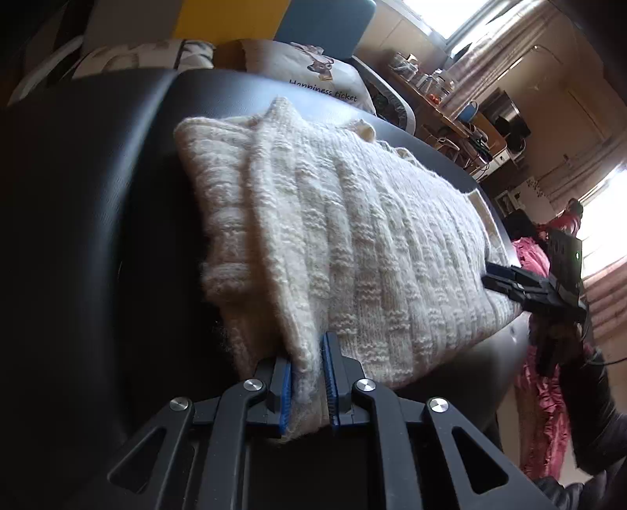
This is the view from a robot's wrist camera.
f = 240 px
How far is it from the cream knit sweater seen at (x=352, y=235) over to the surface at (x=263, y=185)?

Around 6.0 cm

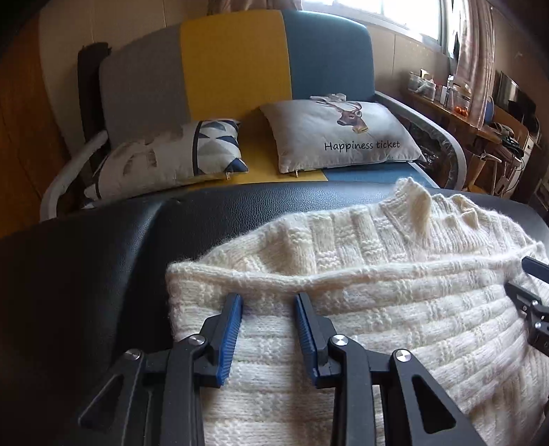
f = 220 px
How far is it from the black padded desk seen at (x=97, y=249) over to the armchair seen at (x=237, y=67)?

Around 73.2 cm

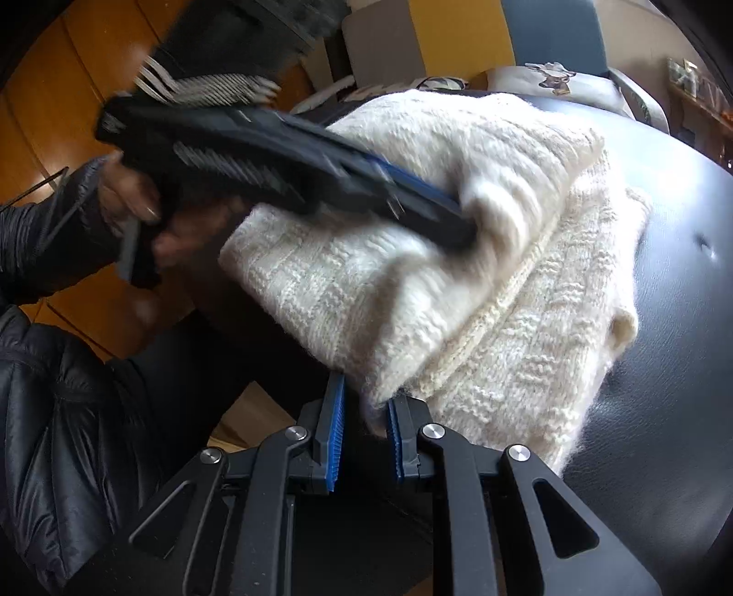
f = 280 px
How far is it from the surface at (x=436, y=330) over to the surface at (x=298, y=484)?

Around 7.1 cm

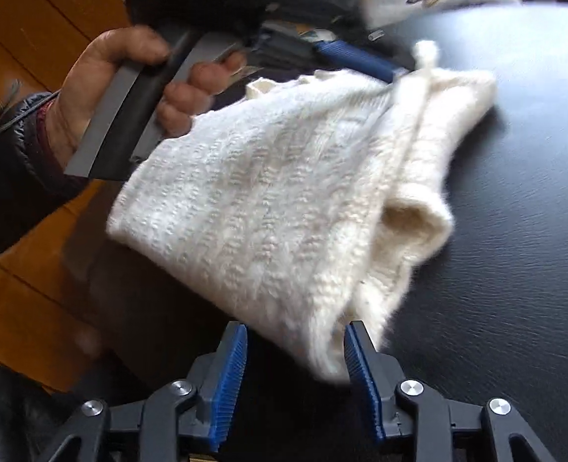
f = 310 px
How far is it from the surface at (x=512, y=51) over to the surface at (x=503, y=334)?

Around 26.9 cm

